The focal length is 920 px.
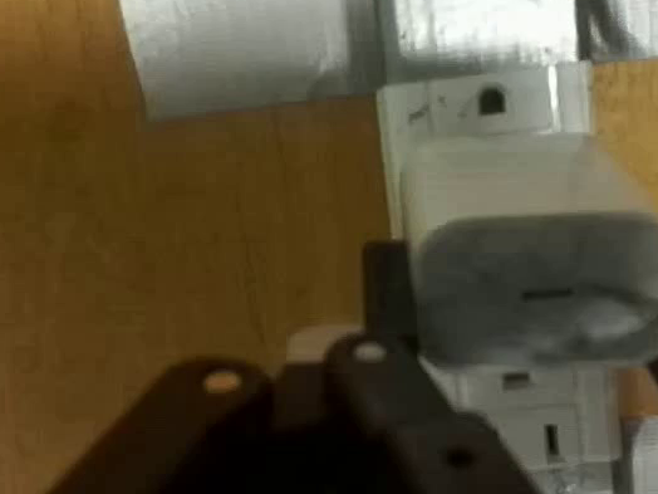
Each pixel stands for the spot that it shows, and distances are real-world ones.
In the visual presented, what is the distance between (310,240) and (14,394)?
8.0cm

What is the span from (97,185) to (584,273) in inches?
4.93

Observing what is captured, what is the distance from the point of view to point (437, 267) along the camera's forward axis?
0.465 feet

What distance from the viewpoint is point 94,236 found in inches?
8.75

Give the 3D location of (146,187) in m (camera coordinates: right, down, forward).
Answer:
(-0.043, -0.014, 0.221)

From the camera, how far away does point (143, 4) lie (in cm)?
21.6

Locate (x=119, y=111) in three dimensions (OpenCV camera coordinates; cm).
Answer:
(-4.8, -3.2, 21.9)

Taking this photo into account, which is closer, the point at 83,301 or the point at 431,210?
the point at 431,210

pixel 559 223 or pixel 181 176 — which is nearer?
pixel 559 223

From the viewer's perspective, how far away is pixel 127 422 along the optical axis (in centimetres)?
10.8

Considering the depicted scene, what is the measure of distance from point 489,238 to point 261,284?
0.094 m

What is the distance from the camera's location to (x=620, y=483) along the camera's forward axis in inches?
8.93

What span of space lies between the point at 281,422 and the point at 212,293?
0.109m

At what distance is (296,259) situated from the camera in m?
0.223

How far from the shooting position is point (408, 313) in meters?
0.145

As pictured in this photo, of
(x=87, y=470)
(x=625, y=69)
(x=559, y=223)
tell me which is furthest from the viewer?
(x=625, y=69)

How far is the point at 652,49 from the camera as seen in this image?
21.7cm

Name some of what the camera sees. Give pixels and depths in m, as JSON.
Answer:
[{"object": "charger", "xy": [545, 245], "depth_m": 0.139}]
